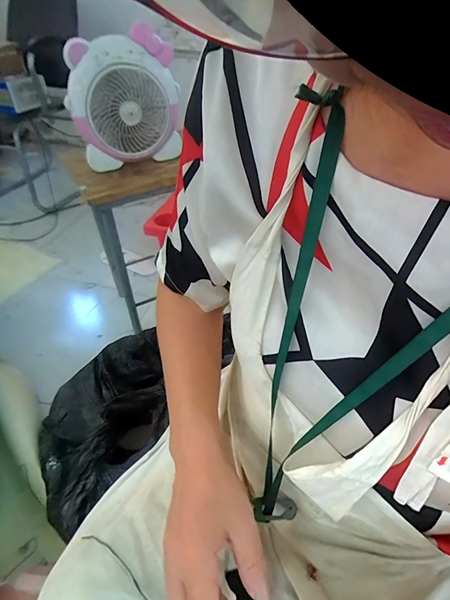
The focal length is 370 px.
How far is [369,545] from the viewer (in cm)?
36.3

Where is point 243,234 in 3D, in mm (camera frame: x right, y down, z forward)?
(13, -47, 264)

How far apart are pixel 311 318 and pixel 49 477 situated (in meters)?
0.716

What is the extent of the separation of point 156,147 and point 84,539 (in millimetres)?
854

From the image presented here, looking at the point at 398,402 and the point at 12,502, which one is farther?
the point at 12,502

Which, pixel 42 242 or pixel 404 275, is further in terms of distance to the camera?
pixel 42 242

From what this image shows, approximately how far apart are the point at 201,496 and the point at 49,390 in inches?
35.82

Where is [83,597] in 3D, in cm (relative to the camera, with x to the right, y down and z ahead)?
(-12.8, 27.0, 33.6)

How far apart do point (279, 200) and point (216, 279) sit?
14.9 centimetres

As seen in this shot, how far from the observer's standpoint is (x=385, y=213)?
0.189 m

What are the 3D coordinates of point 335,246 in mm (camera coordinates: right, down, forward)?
(66, -32, 223)

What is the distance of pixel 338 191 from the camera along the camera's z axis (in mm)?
204

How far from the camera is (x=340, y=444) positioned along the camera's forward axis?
283 millimetres

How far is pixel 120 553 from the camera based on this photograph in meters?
0.363

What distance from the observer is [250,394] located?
34.0 cm

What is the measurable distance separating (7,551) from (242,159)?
0.922 metres

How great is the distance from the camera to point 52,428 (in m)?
0.803

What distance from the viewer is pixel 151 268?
1.411 metres

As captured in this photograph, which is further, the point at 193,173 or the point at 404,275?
the point at 193,173

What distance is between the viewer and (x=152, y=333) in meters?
0.942

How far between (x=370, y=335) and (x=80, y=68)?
35.14 inches

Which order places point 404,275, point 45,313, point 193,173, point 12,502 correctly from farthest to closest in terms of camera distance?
1. point 45,313
2. point 12,502
3. point 193,173
4. point 404,275

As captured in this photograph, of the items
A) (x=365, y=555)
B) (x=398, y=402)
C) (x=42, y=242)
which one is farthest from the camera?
(x=42, y=242)
